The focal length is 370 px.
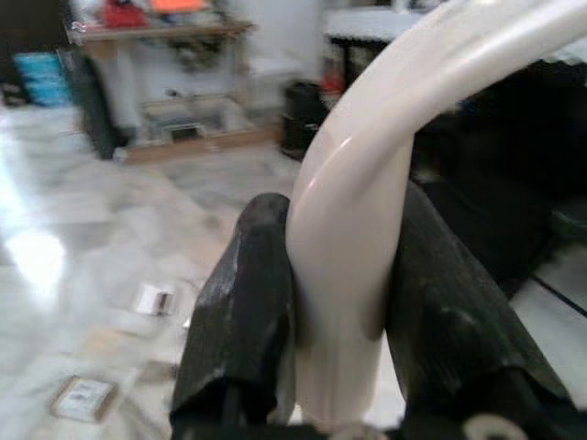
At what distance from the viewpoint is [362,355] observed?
0.081 metres

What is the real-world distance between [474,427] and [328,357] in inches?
1.50

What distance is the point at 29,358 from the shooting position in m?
0.970

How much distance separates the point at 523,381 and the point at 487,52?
0.067 metres

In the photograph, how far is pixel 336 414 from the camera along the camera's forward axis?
0.091 m

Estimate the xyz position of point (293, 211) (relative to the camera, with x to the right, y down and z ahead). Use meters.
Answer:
(0.000, 0.000, 0.065)

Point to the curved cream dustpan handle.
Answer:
[357,182]

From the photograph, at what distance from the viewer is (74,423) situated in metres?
0.828

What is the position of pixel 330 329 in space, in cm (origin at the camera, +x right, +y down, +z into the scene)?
(0.7, 2.2, 7.2)

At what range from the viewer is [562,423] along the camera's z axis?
7.9 cm

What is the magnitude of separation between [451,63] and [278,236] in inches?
1.90

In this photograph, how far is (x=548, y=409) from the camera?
0.241 feet

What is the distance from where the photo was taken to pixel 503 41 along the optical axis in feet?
0.214

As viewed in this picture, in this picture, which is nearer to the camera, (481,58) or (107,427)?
(481,58)

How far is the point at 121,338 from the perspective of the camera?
3.336 ft

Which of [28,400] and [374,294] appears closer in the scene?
[374,294]

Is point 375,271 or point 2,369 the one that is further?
point 2,369
